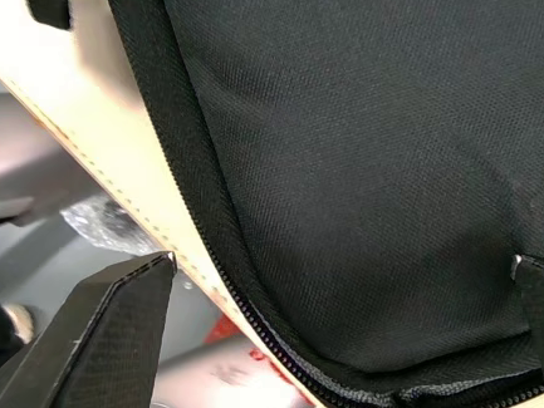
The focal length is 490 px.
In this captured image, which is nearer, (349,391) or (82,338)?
(82,338)

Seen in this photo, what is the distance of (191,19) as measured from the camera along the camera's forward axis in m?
0.120

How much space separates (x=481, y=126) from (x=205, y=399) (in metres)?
0.262

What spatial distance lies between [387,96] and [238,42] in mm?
36

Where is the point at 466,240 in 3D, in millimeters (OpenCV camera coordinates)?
(40, 8, 100)

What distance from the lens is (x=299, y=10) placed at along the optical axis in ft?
0.364

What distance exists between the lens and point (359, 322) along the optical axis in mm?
105

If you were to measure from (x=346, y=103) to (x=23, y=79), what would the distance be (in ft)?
0.358

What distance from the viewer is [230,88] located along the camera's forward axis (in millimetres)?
116

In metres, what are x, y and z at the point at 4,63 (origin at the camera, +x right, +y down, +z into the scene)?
(-0.085, -0.045, 0.164)

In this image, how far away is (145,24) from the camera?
0.401 feet

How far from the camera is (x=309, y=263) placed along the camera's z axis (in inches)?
4.23

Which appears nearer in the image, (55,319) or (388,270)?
(55,319)

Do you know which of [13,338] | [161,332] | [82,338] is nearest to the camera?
[82,338]

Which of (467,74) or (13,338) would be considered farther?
(13,338)

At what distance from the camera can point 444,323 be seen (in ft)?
0.338

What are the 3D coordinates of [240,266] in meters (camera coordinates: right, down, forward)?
(-0.007, 0.014, 0.110)

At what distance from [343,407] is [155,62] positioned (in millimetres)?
91

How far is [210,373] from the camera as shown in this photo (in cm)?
33.0

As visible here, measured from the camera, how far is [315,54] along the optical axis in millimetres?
109

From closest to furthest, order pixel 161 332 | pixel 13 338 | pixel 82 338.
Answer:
pixel 82 338
pixel 161 332
pixel 13 338
